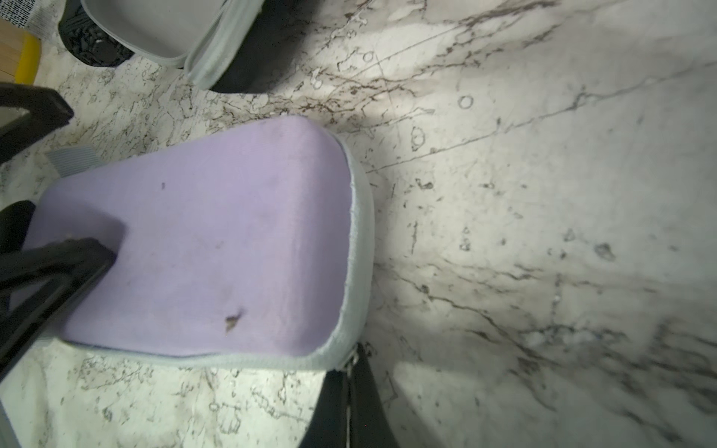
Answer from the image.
[INFO] spatial distance the closed lavender zippered umbrella sleeve @ column 218, row 248 to the spot at pixel column 398, row 225: 0.068 m.
[INFO] the closed lavender zippered umbrella sleeve @ column 218, row 248 camera distance: 0.085 m.
[INFO] the spot at pixel column 414, row 78 range from camera: 0.116 m.
[INFO] distance from camera to the spot at pixel column 528, row 202: 0.089 m.
